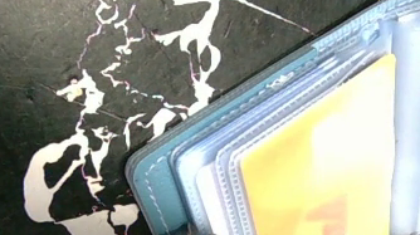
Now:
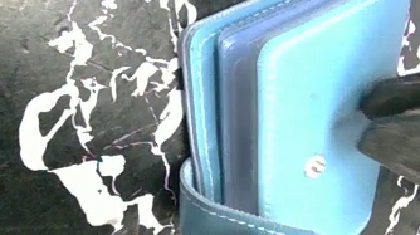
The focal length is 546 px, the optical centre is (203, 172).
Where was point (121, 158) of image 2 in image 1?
[135, 207]
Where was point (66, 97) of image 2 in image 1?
[74, 147]
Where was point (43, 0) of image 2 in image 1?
[50, 48]
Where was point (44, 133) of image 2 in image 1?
[50, 185]
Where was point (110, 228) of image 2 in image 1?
out of view
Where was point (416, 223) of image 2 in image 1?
out of view
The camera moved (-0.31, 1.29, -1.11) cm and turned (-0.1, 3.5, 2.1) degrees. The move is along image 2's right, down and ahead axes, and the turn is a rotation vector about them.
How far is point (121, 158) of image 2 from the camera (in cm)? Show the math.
Same point in image 1: (135, 207)
Lens distortion: small
Without the rotation = (135, 207) rotated by (0.1, -3.5, -2.1) degrees = (102, 209)
Disparity in y = 209 - 158 = 51 px
Pixels from centre = 209 - 172 = 37 px
Depth = (focal length * move down - pixels from centre * move ahead) / disparity = (546 * 1.29 - 37 * (-1.11)) / 51 = (704.34 - (-41.07)) / 51 = 745.41 / 51 = 14.6 cm
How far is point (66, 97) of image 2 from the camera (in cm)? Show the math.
Same point in image 1: (74, 147)
Lens distortion: small
Without the rotation = (74, 147) rotated by (0.1, -3.5, -2.1) degrees = (37, 151)
Disparity in y = 151 - 97 = 54 px
Pixels from centre = 151 - 172 = -21 px
Depth = (focal length * move down - pixels from centre * move ahead) / disparity = (546 * 1.29 - (-21) * (-1.11)) / 54 = (704.34 - 23.31) / 54 = 681.03 / 54 = 12.6 cm
